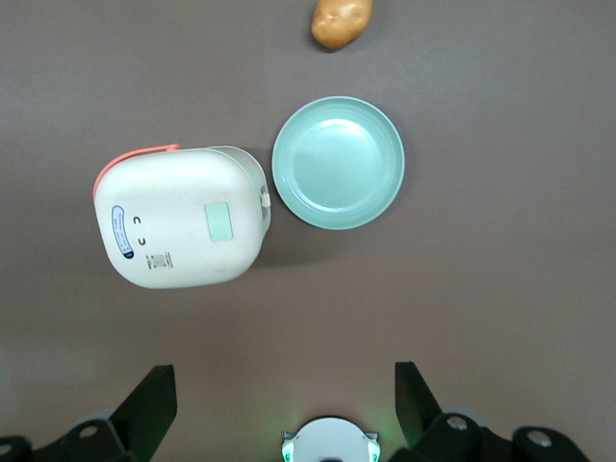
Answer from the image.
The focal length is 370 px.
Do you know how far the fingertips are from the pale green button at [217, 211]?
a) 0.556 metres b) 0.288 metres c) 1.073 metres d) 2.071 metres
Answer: b
